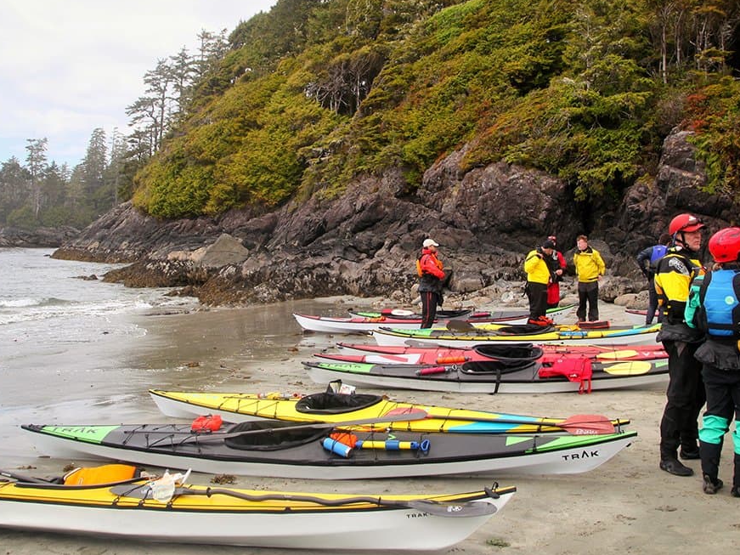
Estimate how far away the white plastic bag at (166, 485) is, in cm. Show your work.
Edges: (151, 496), (189, 472)
Physical size ≈ 30.2 cm
Apparent size = √((189 - 151)² + (496 - 472)²) = 45 px
Focal length ≈ 610 px
Depth = focal length × physical size / apparent size = 610 × 30.2 / 45 = 409.4 cm
